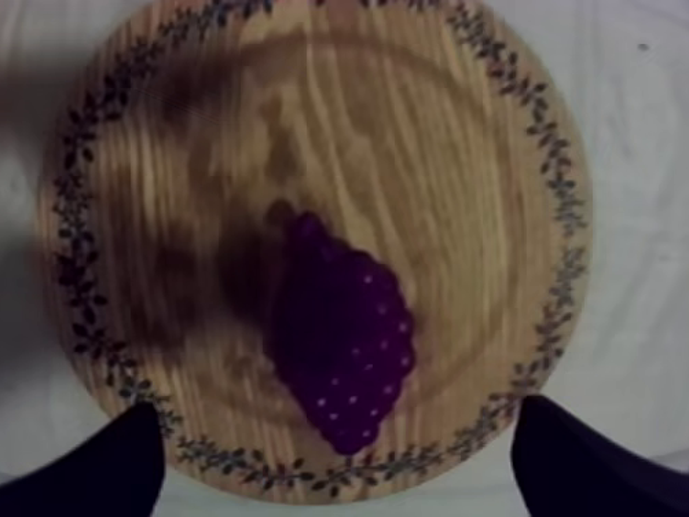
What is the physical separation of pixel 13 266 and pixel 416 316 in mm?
245

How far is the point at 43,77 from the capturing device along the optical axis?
0.848ft

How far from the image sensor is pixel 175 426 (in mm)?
297

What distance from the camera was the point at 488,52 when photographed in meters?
0.315

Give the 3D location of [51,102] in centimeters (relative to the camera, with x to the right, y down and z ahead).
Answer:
(-16.6, -9.0, 26.1)

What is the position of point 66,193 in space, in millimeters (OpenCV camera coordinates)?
(-155, -37, 268)

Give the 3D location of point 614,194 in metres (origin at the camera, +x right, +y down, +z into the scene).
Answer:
(0.193, -0.046, 0.344)

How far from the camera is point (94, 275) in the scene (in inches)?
10.91

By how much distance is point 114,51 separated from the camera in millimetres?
266

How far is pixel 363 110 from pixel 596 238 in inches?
7.27

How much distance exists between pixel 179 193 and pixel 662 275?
1.161 ft

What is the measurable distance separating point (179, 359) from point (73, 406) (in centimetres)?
7.6

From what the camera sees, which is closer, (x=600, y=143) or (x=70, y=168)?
(x=70, y=168)

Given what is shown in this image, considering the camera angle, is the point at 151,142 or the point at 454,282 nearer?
the point at 151,142

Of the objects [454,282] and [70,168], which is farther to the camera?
[454,282]

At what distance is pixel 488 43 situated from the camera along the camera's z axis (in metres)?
0.315

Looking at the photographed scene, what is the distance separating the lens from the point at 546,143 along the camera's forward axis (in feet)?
1.068

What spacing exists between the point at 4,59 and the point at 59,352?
7.03 inches

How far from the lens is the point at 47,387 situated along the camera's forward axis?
0.918 feet

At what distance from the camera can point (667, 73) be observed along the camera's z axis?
0.348 metres

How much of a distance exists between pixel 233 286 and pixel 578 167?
237 millimetres
